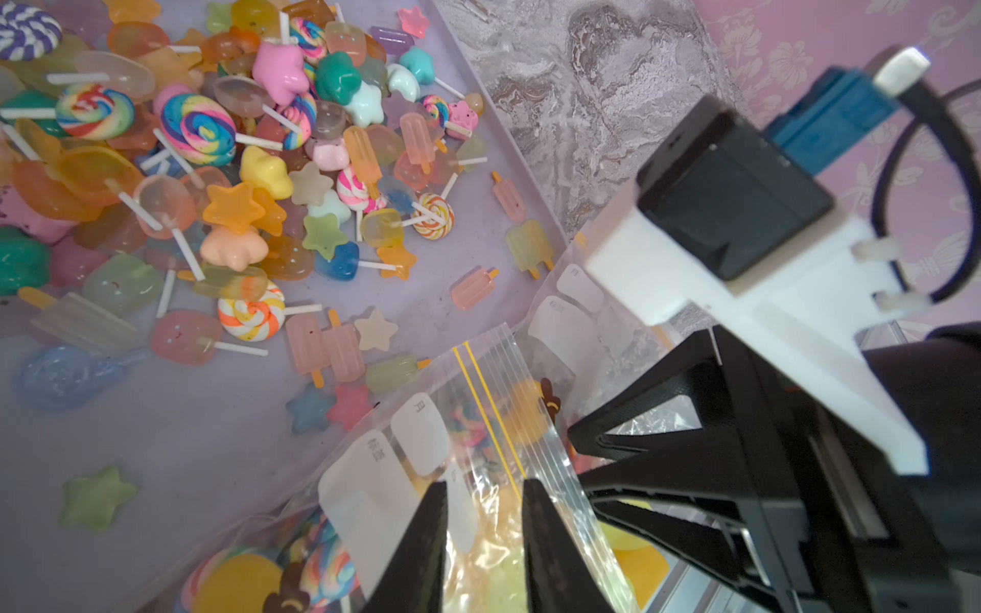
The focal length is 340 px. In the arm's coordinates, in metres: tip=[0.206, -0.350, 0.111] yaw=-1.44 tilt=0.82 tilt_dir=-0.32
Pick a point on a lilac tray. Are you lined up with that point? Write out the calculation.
Lilac tray: pixel (192, 428)
Going straight down, the gripper lands at: (438, 466)
Offset right in the picture ≈ -0.094 m
Offset up in the picture ≈ 0.012 m
Picture right, in the arm's axes = (cos(yaw), sin(yaw)) = (cos(-1.44), sin(-1.44)) = (0.130, -0.991)
Picture up, in the arm's axes = (-sin(yaw), cos(yaw)) = (0.991, 0.130)
Move = offset right * picture right + offset up * picture up = -0.094 * (0.130, -0.991) + 0.012 * (0.991, 0.130) = (0.000, 0.095) m
New position = tip + move = (0.206, -0.350) + (0.000, 0.095) = (0.206, -0.255) m
Length of the move = sqrt(0.000^2 + 0.095^2) = 0.095 m
Lined up (within 0.02 m)? 0.095 >= 0.02, so no
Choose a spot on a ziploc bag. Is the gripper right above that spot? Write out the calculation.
Ziploc bag: pixel (461, 428)
Going straight down, the gripper lands at: (438, 466)
Offset right in the picture ≈ 0.010 m
Offset up in the picture ≈ 0.012 m
Picture right, in the arm's axes = (cos(yaw), sin(yaw)) = (cos(-1.44), sin(-1.44)) = (0.130, -0.991)
Picture up, in the arm's axes = (-sin(yaw), cos(yaw)) = (0.991, 0.130)
Move = offset right * picture right + offset up * picture up = 0.010 * (0.130, -0.991) + 0.012 * (0.991, 0.130) = (0.013, -0.008) m
New position = tip + move = (0.206, -0.350) + (0.013, -0.008) = (0.219, -0.358) m
Length of the move = sqrt(0.013^2 + (-0.008)^2) = 0.015 m
Lined up (within 0.02 m)? 0.015 < 0.02, so yes
